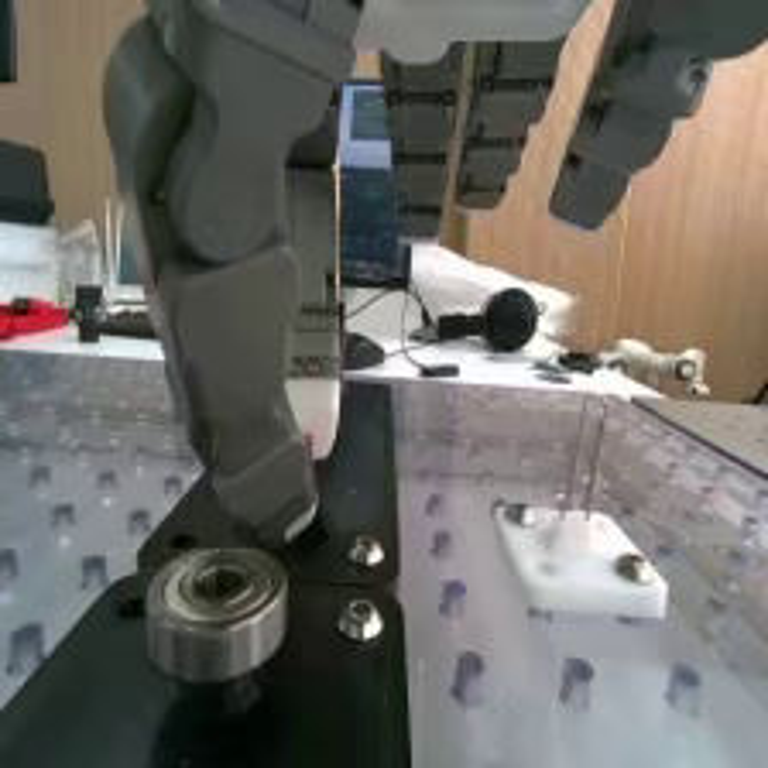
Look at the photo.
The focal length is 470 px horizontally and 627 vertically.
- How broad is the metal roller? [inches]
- about 0.9in
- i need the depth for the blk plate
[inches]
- about 3.3in
